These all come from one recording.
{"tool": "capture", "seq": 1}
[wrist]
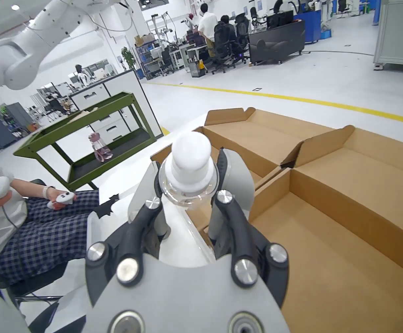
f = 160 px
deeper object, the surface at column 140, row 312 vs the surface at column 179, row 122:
The surface at column 179, row 122.
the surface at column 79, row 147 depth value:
2.73 meters.
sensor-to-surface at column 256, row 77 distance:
2.92 meters.
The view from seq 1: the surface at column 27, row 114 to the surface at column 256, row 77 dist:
6.74 meters.
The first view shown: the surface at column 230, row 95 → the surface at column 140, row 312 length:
2.87 meters.
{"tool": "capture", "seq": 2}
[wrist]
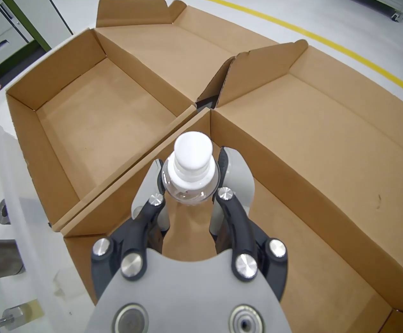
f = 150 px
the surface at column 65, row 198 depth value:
0.20 meters.
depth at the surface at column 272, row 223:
0.19 meters.
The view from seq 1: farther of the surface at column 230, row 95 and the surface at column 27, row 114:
The surface at column 27, row 114.
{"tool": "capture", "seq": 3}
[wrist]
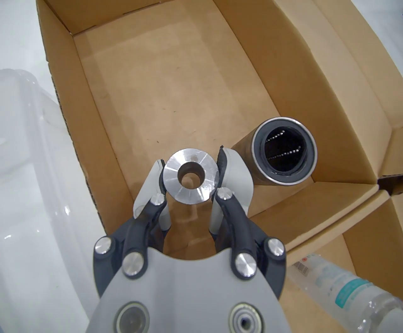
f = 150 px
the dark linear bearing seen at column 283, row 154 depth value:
0.13 meters.
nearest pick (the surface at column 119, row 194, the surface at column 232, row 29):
The surface at column 119, row 194.
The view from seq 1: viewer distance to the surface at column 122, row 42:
5.19 meters.
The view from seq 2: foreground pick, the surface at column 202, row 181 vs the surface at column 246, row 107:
The surface at column 202, row 181.
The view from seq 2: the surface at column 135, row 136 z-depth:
0.25 meters.
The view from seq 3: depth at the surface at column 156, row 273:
0.05 meters.
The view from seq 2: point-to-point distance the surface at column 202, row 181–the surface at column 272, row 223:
0.15 meters.
